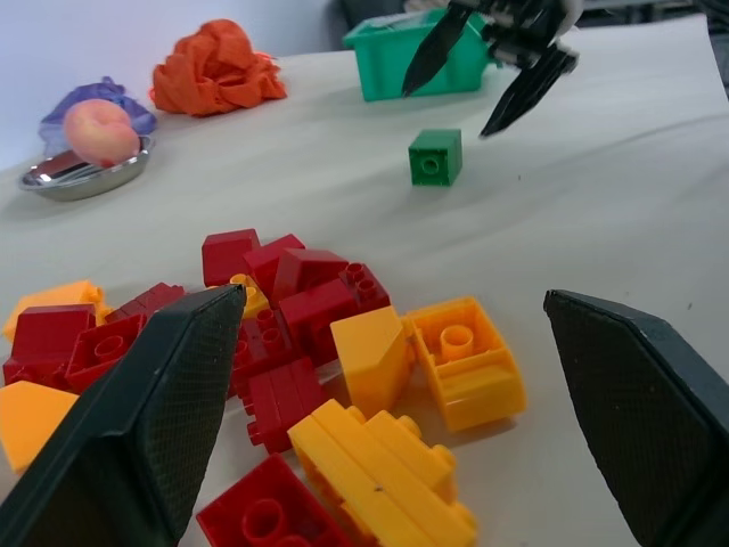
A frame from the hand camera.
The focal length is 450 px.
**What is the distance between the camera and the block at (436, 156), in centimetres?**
33.4 centimetres

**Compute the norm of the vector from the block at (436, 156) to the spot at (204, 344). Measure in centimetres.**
28.7 centimetres

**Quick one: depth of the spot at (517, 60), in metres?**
0.301 metres

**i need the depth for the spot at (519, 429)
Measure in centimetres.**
17.2 centimetres

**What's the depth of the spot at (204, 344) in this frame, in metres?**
0.077 metres

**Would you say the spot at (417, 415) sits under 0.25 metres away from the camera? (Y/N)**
Y

